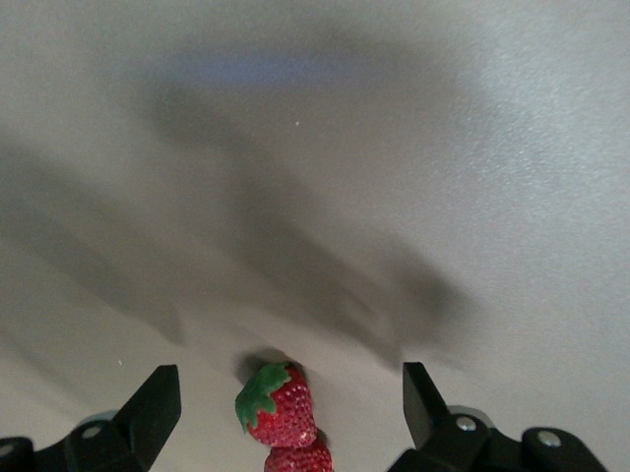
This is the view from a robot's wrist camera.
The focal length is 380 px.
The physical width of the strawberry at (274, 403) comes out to 0.033 m.
